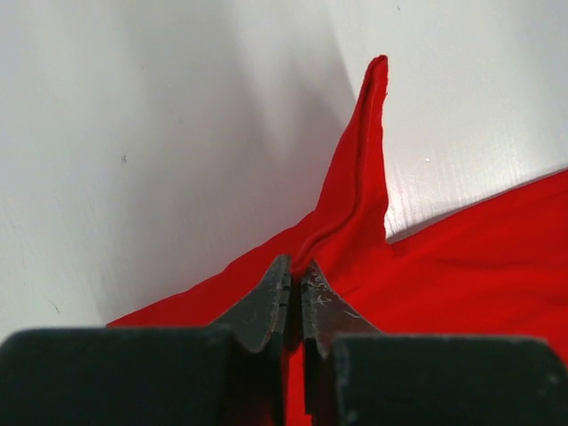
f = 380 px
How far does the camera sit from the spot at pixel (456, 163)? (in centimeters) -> 23.8
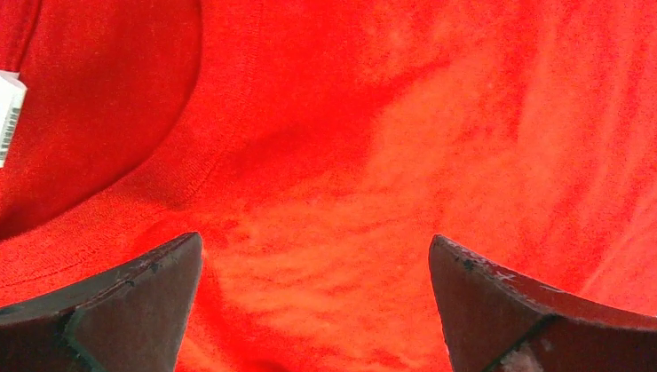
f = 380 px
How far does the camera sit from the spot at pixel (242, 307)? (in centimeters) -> 19.7
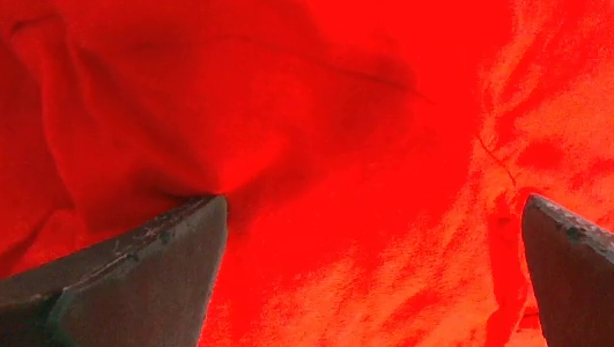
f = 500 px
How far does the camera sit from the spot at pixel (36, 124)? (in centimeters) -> 14.1
